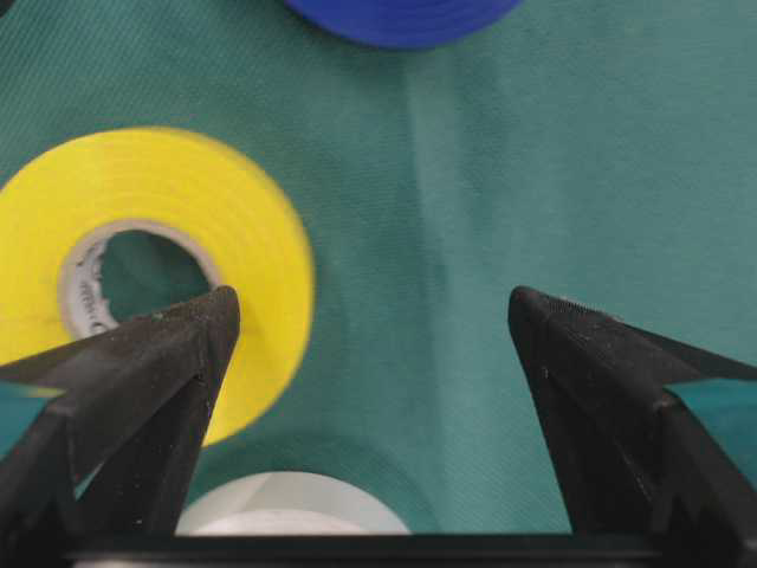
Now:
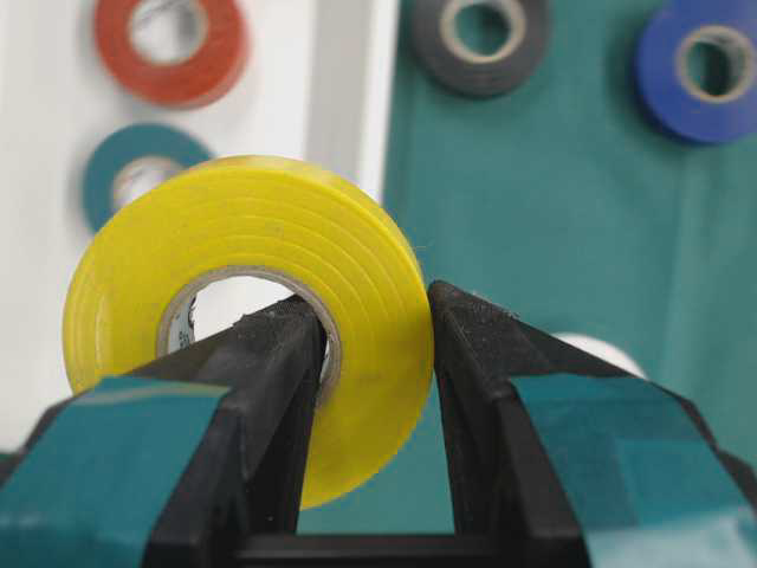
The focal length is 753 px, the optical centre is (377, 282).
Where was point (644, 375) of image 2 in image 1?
moved
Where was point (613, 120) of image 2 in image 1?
[231, 31]
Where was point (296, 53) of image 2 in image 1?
out of view
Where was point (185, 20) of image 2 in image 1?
out of view
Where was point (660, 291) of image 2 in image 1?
[413, 358]
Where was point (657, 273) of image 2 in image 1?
[398, 326]
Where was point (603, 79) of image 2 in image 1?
out of view
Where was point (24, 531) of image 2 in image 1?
on the gripper
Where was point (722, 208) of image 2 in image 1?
[500, 168]
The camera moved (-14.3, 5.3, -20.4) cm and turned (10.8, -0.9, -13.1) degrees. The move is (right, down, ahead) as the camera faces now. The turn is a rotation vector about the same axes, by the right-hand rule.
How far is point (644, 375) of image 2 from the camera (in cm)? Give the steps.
Same point in image 1: it moved, so can't triangulate
Estimated depth ≈ 10.7 cm
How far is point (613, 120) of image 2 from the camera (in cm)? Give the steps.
Same point in image 1: (231, 31)
Lens distortion: small
With the camera's turn undone = (231, 31) rotated by (-10.8, 0.9, 13.1) degrees = (292, 157)
Disparity in x = 292 - 613 = -321 px
Pixels from centre = 292 - 377 = -85 px
Depth = (focal length * move right - pixels from centre * move ahead) / disparity = (753 * (-14.3) - (-85) * (-20.4)) / (-321) = (-10767.9 - 1734) / (-321) = -12501.9 / (-321) = 38.9 cm
